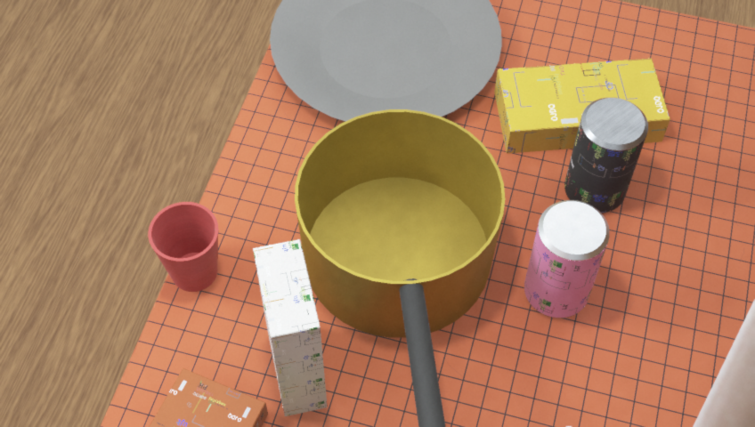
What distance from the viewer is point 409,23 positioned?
131.1 centimetres

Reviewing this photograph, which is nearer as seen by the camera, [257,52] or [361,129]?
[361,129]

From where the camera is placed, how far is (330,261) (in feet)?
3.300

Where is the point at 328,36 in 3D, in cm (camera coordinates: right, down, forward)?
(-5.7, -20.9, 130.0)

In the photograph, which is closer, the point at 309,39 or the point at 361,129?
the point at 361,129

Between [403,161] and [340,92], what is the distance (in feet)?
0.445

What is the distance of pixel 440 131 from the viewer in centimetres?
110.9

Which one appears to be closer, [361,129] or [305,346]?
[305,346]

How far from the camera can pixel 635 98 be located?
1.203 m

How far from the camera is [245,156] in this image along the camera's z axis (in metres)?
1.210

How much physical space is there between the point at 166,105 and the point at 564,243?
134.3 cm

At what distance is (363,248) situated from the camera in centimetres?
114.2

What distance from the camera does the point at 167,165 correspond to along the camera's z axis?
6.922 feet

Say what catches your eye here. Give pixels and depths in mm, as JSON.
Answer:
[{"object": "pot", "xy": [400, 229], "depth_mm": 1155}, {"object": "can", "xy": [565, 258], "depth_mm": 1004}]

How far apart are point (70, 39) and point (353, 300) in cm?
145.3

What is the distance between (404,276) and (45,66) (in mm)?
1372

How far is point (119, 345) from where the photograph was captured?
1904 millimetres

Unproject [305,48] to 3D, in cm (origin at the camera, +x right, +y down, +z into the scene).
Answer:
(-8.4, -19.3, 128.3)
